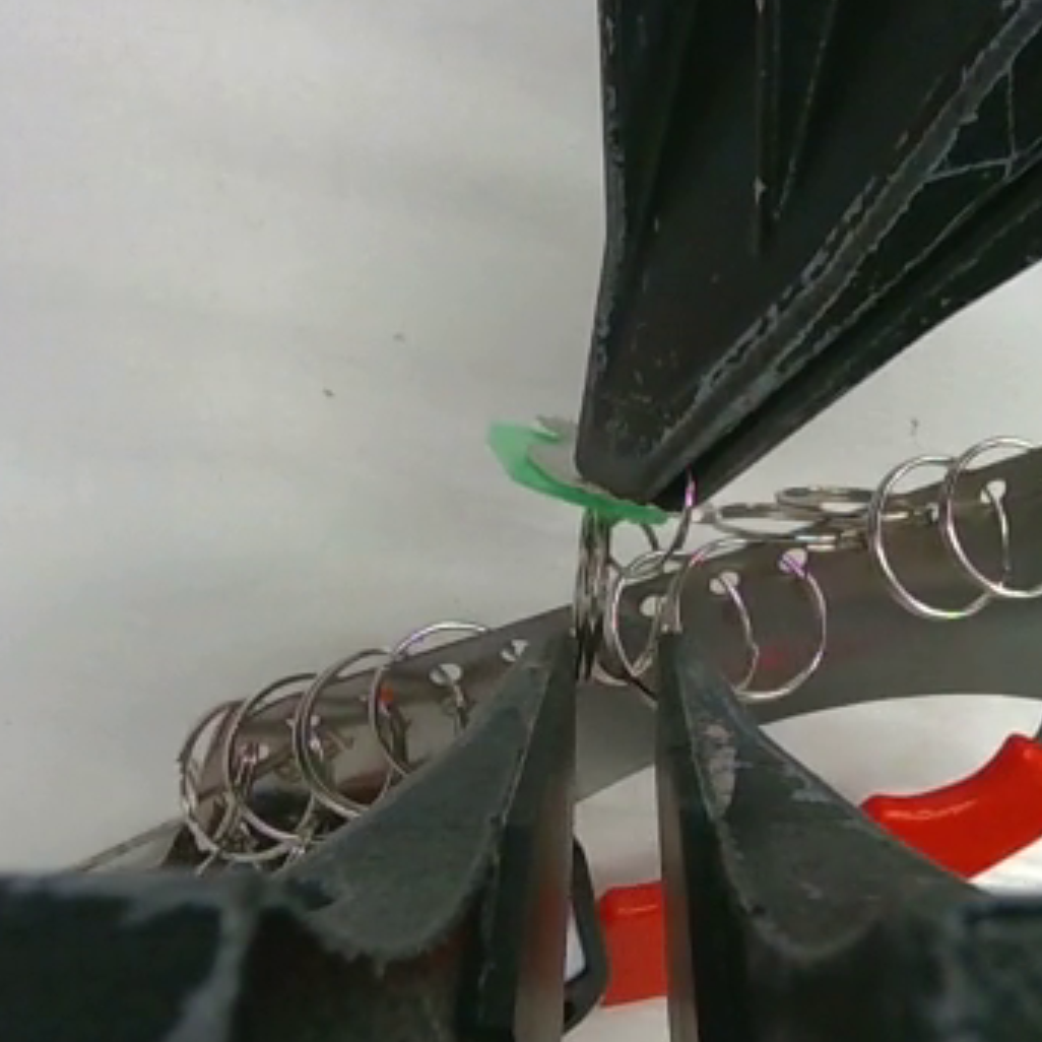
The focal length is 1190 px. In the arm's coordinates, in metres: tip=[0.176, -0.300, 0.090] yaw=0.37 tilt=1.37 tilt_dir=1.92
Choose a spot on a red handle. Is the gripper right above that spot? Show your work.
Red handle: at (967, 824)
Going straight down, the gripper lands at: (611, 659)
Gap right in the image: about 0.062 m
Gap up in the image: about -0.010 m
Image right, in the arm's axes = (cos(yaw), sin(yaw)) = (cos(0.37), sin(0.37)) = (0.932, 0.362)
Image up, in the arm's axes = (-sin(yaw), cos(yaw)) = (-0.362, 0.932)
Move = gap right * image right + gap up * image up = 0.062 * (0.932, 0.362) + (-0.010) * (-0.362, 0.932) = (0.061, 0.013) m
Goal = tip + move = (0.176, -0.300) + (0.061, 0.013) = (0.237, -0.287) m
Length of the move = sqrt(0.061^2 + 0.013^2) = 0.062 m
Lined up (within 0.02 m)? 0.062 >= 0.02, so no
